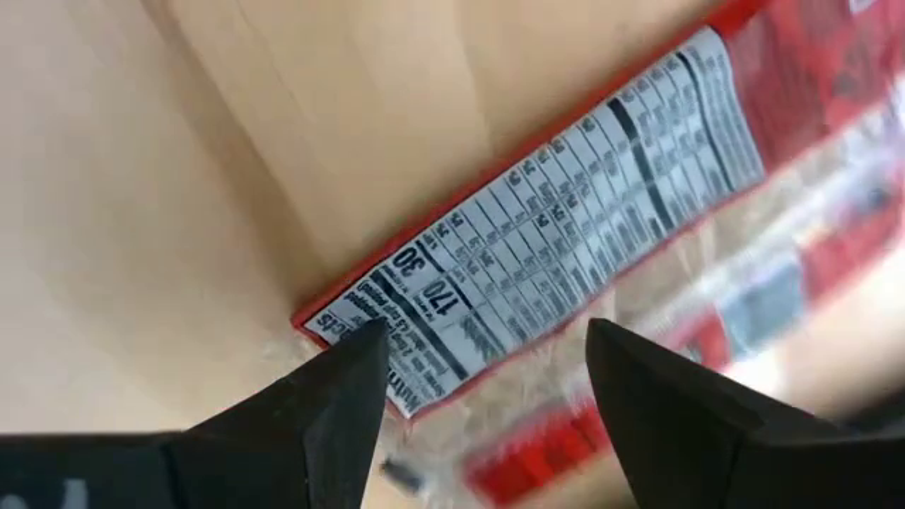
TCP move to the popcorn bag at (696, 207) (L/R, U/D, F/B) - right: 5.5 cm, up: 2.5 cm, forward: 2.3 cm
